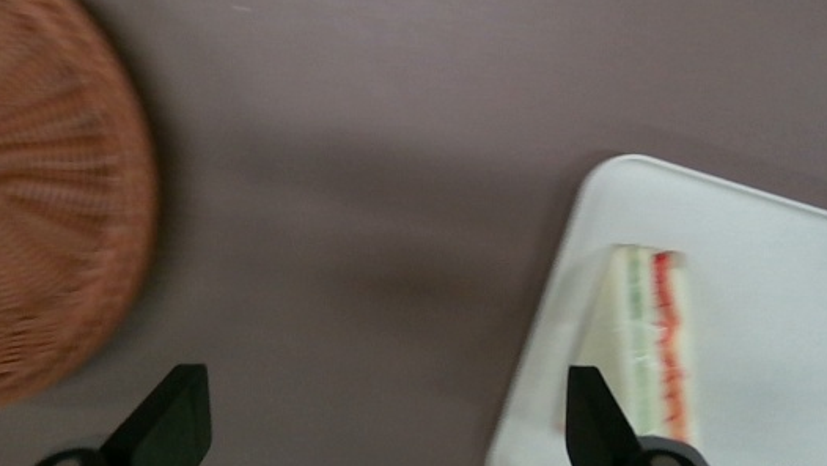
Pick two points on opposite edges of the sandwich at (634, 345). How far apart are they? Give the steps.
Real size ≈ 7.5 cm
Edge pixels: (580, 348), (690, 342)
Size in the image = sqrt((690 - 580)^2 + (348 - 342)^2) = 110 px
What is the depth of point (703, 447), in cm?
44.8
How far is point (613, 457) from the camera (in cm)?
11.2
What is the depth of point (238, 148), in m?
0.39
